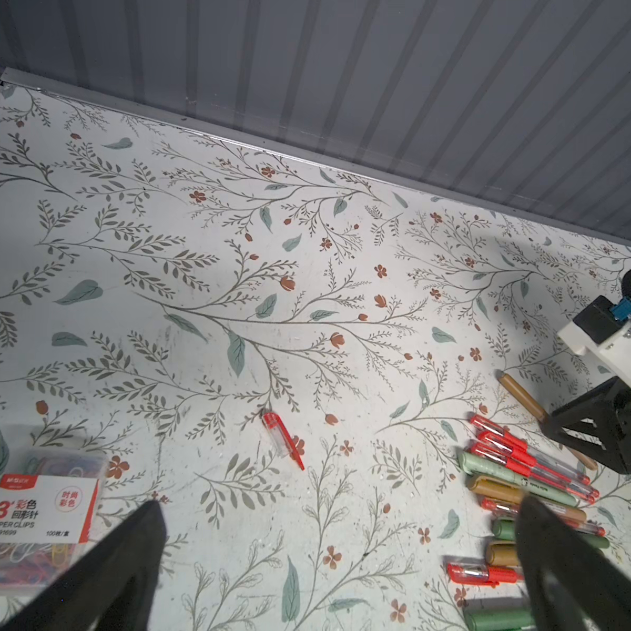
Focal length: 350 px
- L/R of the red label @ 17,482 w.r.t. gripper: left
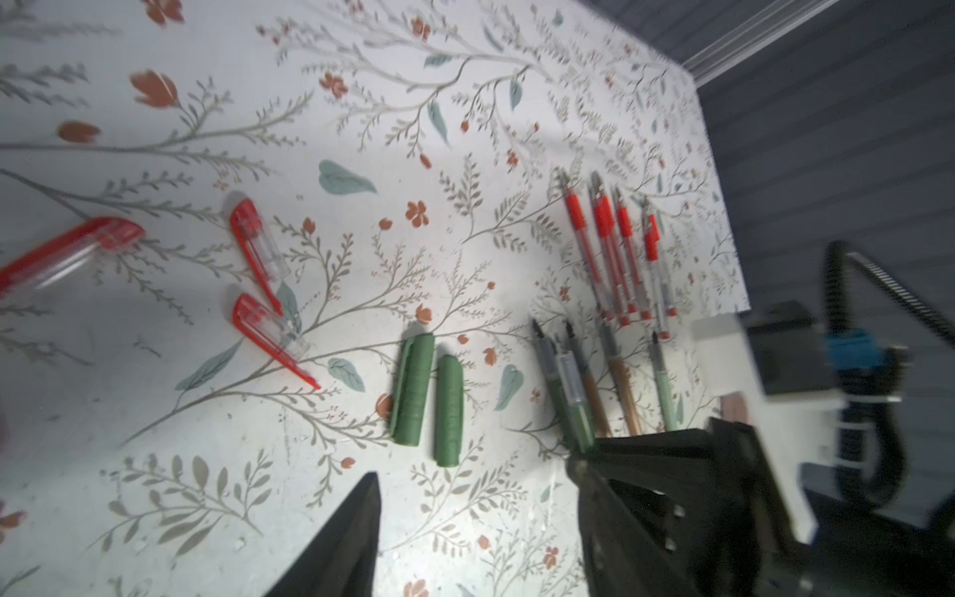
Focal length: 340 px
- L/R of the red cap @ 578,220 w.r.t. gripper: right
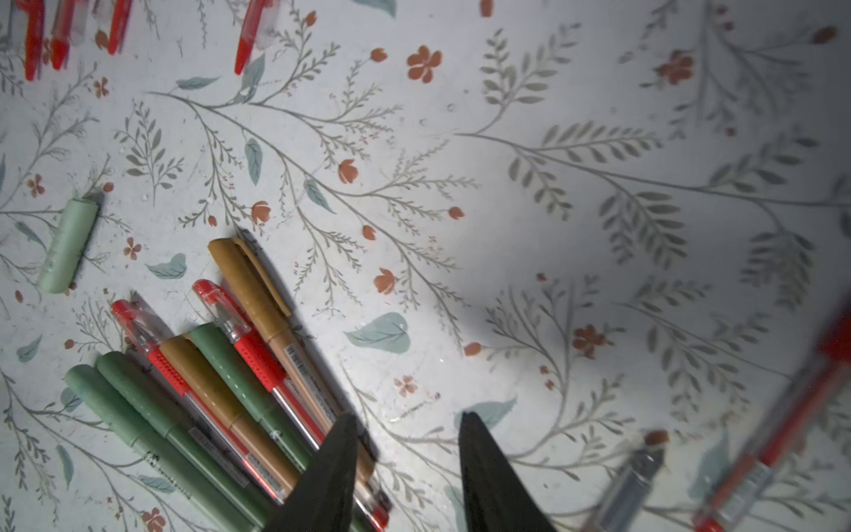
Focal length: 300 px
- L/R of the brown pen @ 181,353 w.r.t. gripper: left
